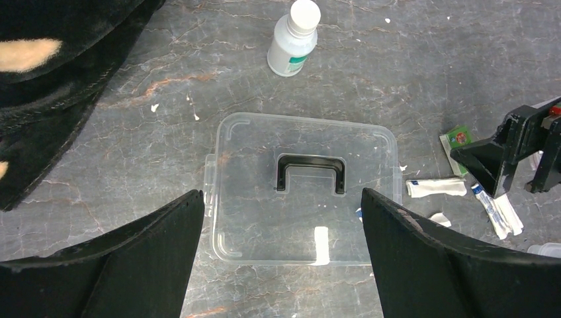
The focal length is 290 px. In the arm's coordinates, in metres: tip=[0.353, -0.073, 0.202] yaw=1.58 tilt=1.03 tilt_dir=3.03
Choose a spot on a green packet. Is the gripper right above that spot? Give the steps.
Green packet: pixel (456, 138)
Spot straight below the gripper: (253, 197)
Offset right in the picture ≈ 0.263 m
Offset up in the picture ≈ 0.073 m
Picture right, in the arm's axes = (cos(yaw), sin(yaw)) = (cos(1.58), sin(1.58)) = (-0.009, 1.000)
Picture up, in the arm's axes = (-sin(yaw), cos(yaw)) = (-1.000, -0.009)
Move = offset right * picture right + offset up * picture up = 0.263 * (-0.009, 1.000) + 0.073 * (-1.000, -0.009) = (-0.075, 0.262) m
Goal = tip + move = (0.353, -0.073) + (-0.075, 0.262) = (0.278, 0.189) m
Distance to move = sqrt((-0.075)^2 + 0.262^2) = 0.273 m
Lined up (within 0.02 m)? 0.273 >= 0.02, so no
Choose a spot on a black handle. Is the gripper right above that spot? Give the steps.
Black handle: pixel (291, 160)
Spot straight below the gripper: (253, 197)
Offset right in the picture ≈ 0.040 m
Offset up in the picture ≈ 0.040 m
Picture right, in the arm's axes = (cos(yaw), sin(yaw)) = (cos(1.58), sin(1.58)) = (-0.009, 1.000)
Picture up, in the arm's axes = (-sin(yaw), cos(yaw)) = (-1.000, -0.009)
Move = offset right * picture right + offset up * picture up = 0.040 * (-0.009, 1.000) + 0.040 * (-1.000, -0.009) = (-0.040, 0.040) m
Goal = tip + move = (0.353, -0.073) + (-0.040, 0.040) = (0.313, -0.033) m
Distance to move = sqrt((-0.040)^2 + 0.040^2) = 0.057 m
Lined up (within 0.02 m)? 0.057 >= 0.02, so no
